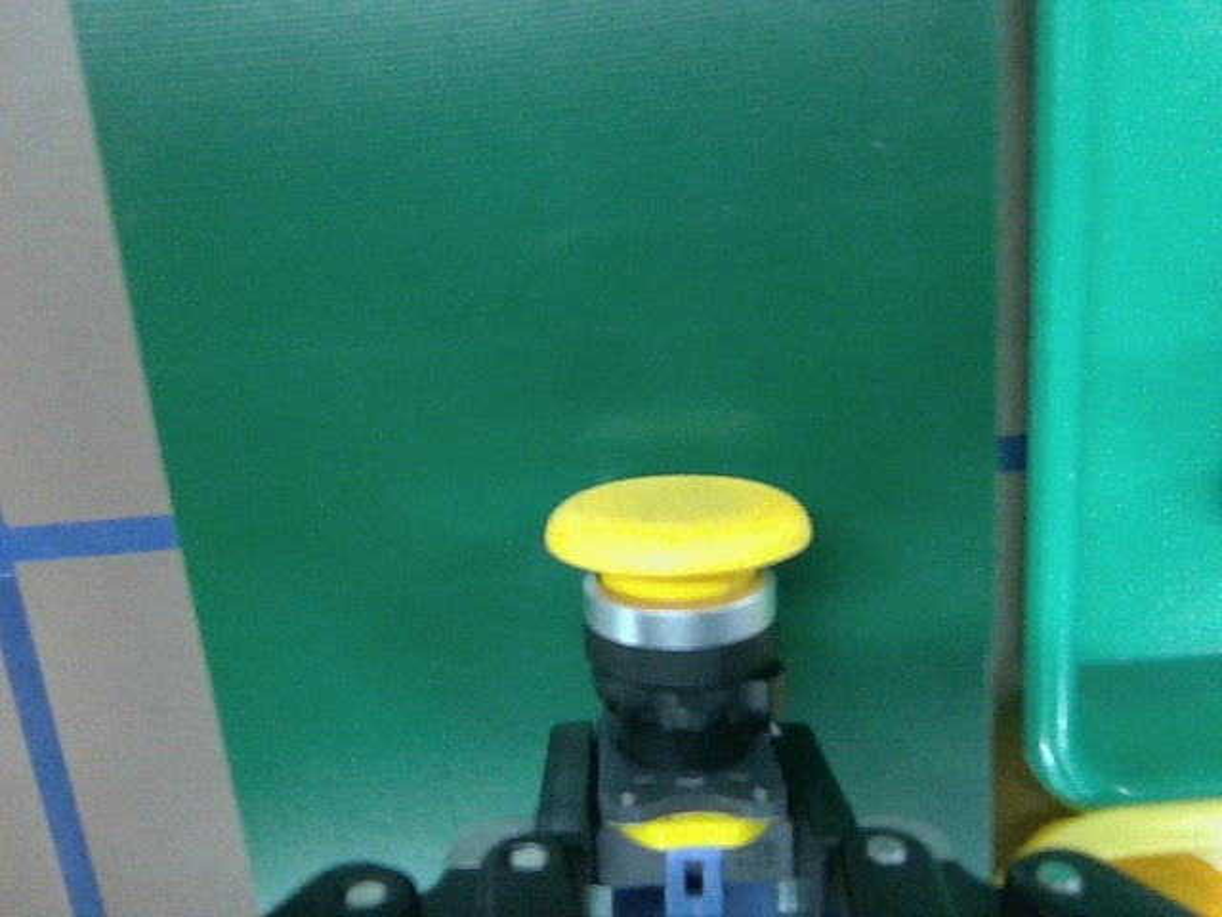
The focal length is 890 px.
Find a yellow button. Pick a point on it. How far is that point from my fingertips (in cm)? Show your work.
Where the fingertips would meet: pixel (680, 778), depth ≈ 16.0 cm
Yellow button: pixel (669, 539), depth ≈ 13.8 cm
Ahead = object depth − fingertip depth = 13.8 − 16.0 = -2.2 cm
Right of the fingertips ≈ -0.3 cm
Down from the fingertips ≈ -4.5 cm
Straight-line distance = √(ahead² + right² + down²) = √((-2.2)² + (-0.3)² + (-4.5)²) = 5.0 cm
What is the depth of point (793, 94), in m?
0.170
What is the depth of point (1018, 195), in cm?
21.4
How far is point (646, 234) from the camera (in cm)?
16.5
